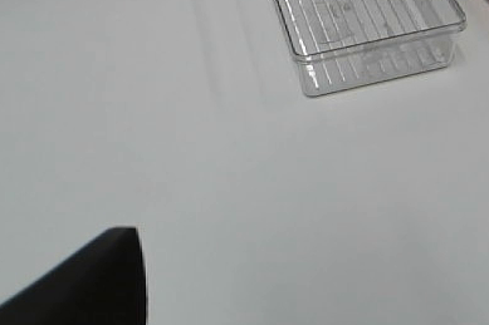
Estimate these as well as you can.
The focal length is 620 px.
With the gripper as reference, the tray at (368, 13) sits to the right.
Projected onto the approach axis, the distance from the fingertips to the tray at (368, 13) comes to 428 millimetres.
